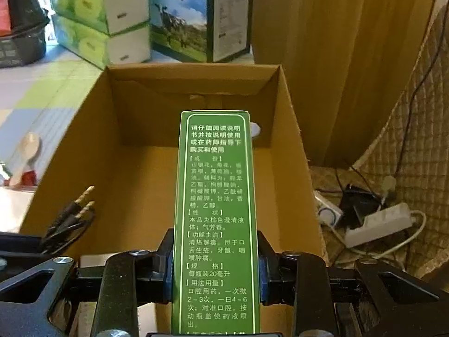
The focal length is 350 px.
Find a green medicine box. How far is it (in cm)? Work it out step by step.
Pixel: (215, 205)
Opposite edges: (174, 222), (256, 222)
Apparent size = 256 − 174 = 82 px
Physical size ≈ 2.7 cm
Depth = focal length × physical size ÷ apparent size = 350 × 2.7 ÷ 82 = 11.5 cm
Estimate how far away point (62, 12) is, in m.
0.65
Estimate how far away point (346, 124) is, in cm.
93.8
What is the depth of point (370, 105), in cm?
89.4
